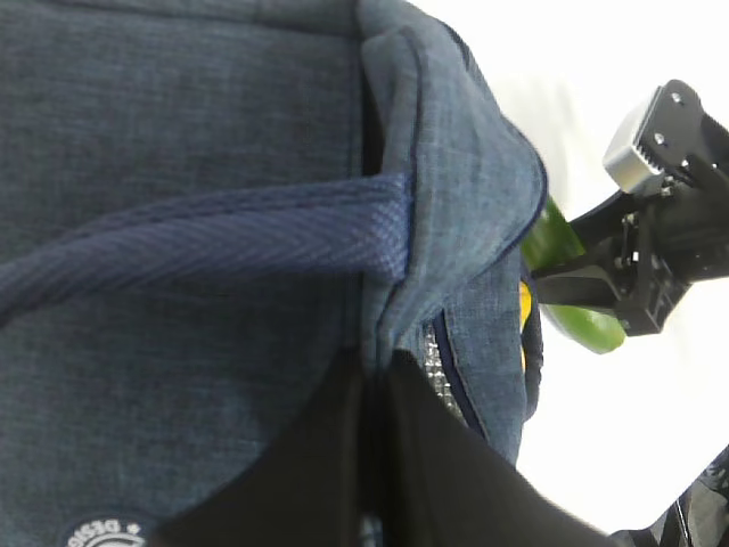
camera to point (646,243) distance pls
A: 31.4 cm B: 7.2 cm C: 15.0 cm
A
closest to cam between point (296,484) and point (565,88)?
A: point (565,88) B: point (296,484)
B
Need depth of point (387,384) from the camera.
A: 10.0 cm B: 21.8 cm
A
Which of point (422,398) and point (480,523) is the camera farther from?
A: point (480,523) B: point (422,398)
B
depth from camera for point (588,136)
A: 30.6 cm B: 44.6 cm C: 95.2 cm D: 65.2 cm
B
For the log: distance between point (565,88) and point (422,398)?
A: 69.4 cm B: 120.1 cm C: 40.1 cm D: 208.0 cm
C
